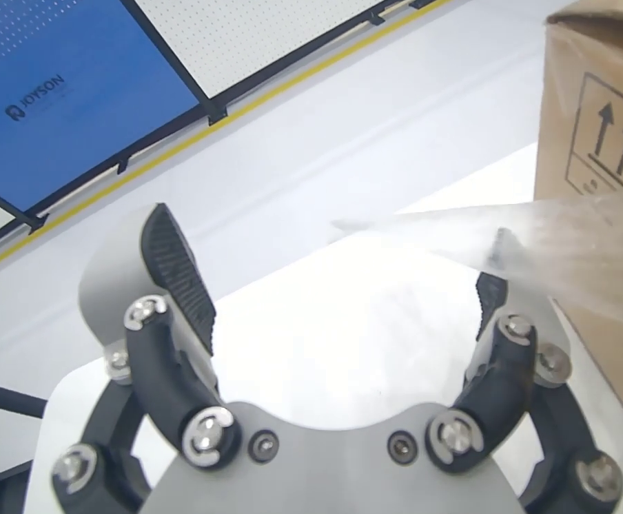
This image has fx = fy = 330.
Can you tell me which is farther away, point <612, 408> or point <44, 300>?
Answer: Point <44, 300>.
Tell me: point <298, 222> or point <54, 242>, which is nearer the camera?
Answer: Point <298, 222>.
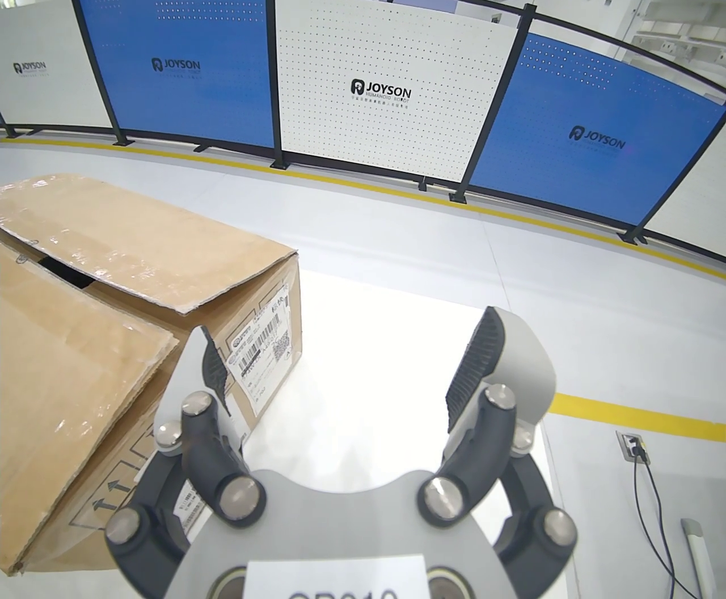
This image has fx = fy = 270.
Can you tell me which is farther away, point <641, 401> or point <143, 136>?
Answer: Point <143, 136>.
